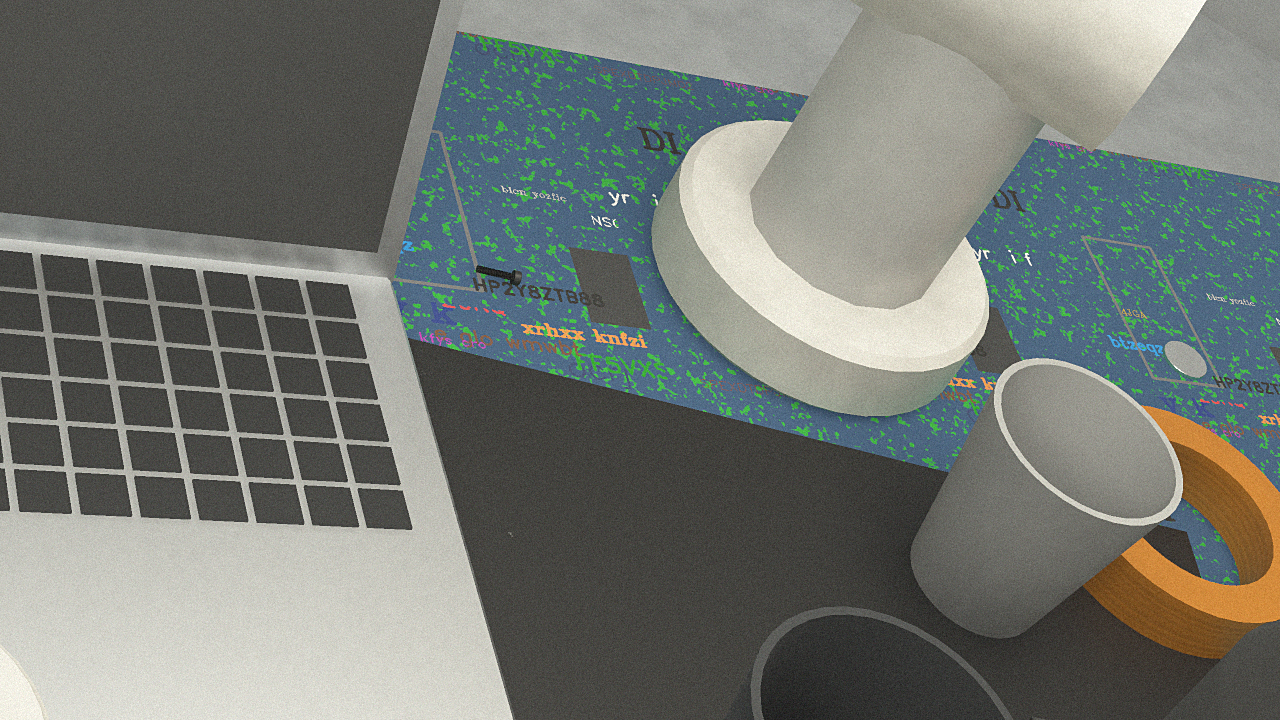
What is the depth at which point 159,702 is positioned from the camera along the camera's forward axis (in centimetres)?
68.8

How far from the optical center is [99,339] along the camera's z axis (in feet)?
2.55

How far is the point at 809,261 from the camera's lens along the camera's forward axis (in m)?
0.92

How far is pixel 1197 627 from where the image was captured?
2.986 feet

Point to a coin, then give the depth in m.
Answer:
(1184,360), 1.061 m

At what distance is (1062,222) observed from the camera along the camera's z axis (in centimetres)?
110.1

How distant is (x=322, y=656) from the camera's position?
0.72 metres

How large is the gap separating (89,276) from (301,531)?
0.12m

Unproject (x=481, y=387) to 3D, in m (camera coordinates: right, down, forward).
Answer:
(-0.058, 0.010, 0.856)

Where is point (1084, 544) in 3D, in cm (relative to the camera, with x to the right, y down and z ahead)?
(15.7, 6.5, 82.9)

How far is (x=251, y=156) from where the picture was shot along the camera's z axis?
813 millimetres

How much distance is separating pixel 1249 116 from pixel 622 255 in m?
2.19

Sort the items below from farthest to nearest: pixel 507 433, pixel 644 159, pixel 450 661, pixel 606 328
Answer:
pixel 644 159 → pixel 606 328 → pixel 507 433 → pixel 450 661

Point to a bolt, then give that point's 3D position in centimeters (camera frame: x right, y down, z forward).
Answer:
(512,276), at (-4.9, -3.2, 90.1)

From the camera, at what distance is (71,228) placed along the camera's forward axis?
79.8 centimetres

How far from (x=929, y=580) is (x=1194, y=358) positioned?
0.25 meters

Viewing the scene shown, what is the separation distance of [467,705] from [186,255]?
0.648 feet

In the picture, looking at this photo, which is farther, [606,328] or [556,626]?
[606,328]

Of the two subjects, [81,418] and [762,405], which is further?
[762,405]
